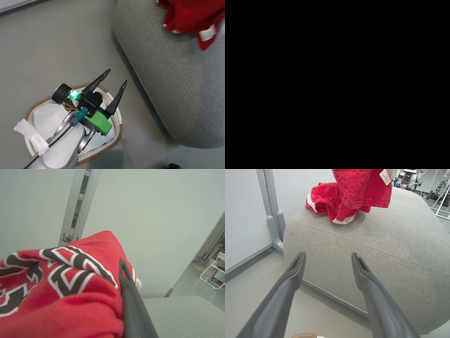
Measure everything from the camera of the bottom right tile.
(1) Tell me the distance between the jersey @ (x=360, y=188) and the shorts @ (x=325, y=206).
Solution: 12.7 cm.
(2) Along the camera's optical axis, how much farther is the spot at (x=253, y=236) than the shorts @ (x=325, y=206)?
Solution: 17.7 cm.
(3) For this image, determine the depth of the spot at (x=375, y=266).
Solution: 30.0 cm.
(4) how far away is the jersey @ (x=360, y=188) from the camera in this shot
Solution: 26.3 cm.
(5) What's the straight distance from the spot at (x=253, y=236) over to the seat @ (x=386, y=246)?
Solution: 60.2 cm.
(6) how far away is the spot at (x=256, y=195) from the camera in this shot
Solution: 48.1 cm.
(7) Does the gap between the lens and the seat @ (x=386, y=246) exceed 39 cm? (Y/N)
Solution: N.
(8) Is the spot at (x=270, y=264) nearer the camera than the spot at (x=412, y=212), or is it the reverse?
Solution: The spot at (x=412, y=212).
